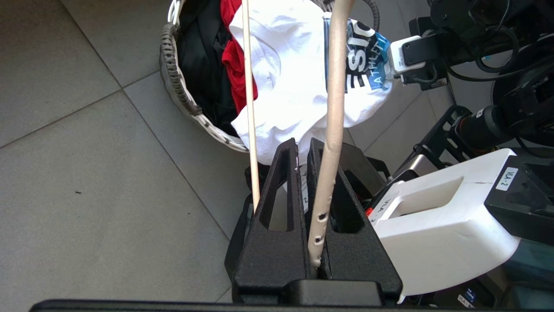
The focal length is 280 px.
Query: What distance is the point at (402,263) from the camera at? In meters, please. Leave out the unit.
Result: 0.400
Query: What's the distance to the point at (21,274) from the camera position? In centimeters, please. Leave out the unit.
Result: 54.5
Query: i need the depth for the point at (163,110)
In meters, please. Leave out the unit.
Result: 0.690
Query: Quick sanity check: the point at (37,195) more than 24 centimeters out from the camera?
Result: Yes
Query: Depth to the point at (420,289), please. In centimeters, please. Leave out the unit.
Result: 40.8
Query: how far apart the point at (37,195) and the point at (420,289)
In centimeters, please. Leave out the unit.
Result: 71.2
